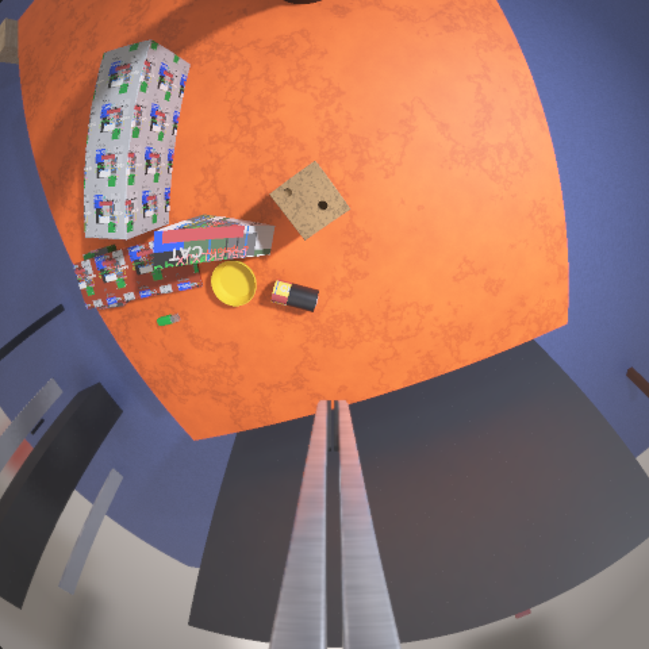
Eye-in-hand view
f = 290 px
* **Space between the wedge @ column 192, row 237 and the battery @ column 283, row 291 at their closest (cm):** 3.6
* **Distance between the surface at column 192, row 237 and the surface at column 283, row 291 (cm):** 14.1
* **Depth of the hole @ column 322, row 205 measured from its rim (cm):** 1.6
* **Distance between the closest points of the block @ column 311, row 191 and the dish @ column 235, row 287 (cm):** 9.4
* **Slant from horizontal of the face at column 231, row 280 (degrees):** 0
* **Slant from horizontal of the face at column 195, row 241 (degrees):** 51
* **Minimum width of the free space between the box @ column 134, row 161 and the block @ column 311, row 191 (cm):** 16.6
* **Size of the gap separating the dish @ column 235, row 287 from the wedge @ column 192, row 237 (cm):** 1.1
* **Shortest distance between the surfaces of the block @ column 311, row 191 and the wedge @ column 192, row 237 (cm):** 3.5
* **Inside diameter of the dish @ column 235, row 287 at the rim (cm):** 6.5
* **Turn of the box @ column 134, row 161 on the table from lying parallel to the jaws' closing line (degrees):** 80
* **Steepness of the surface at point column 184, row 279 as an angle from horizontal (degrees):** 8
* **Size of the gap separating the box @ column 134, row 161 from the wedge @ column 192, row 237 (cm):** 5.7
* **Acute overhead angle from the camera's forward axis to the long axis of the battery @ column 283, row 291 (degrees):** 78
